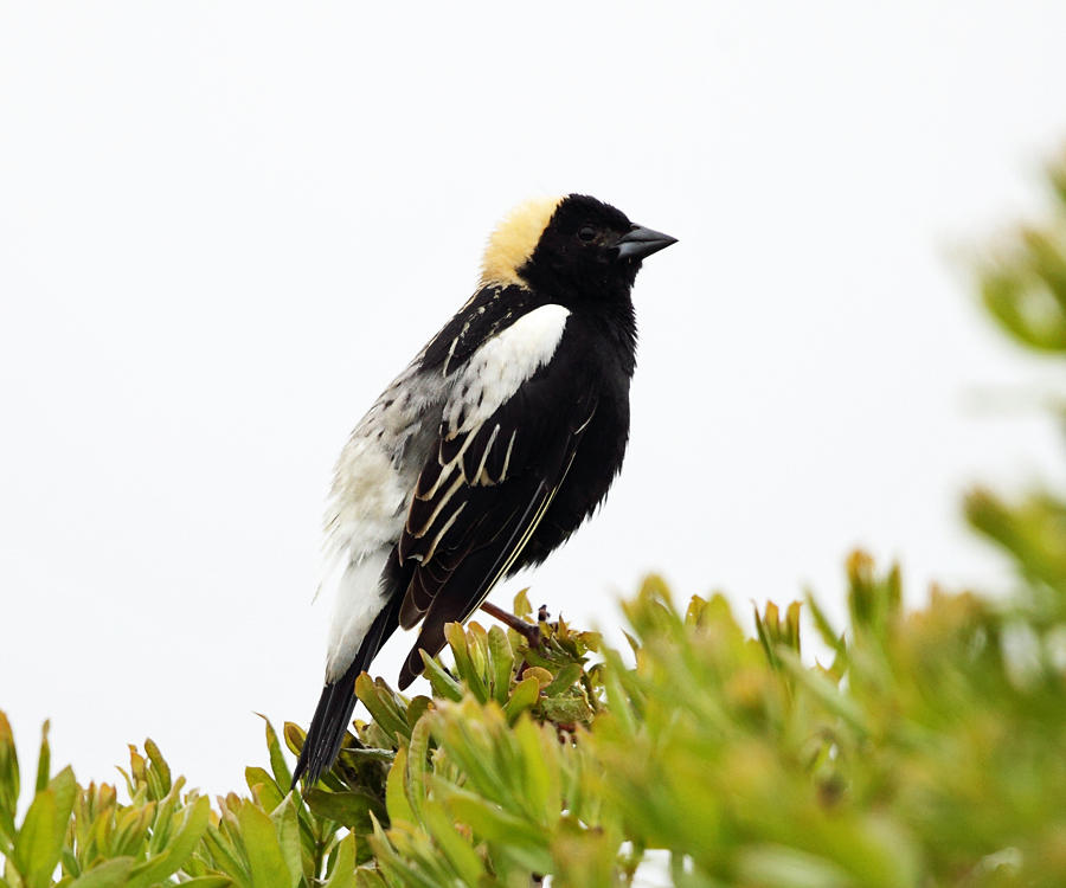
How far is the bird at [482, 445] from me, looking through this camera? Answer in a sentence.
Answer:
Along the camera's viewing axis, the bird at [482, 445] is 45.5 cm out.
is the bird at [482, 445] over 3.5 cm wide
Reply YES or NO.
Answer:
YES
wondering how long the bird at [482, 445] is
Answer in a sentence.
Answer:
Measured end to end, the bird at [482, 445] is approximately 16.2 cm.
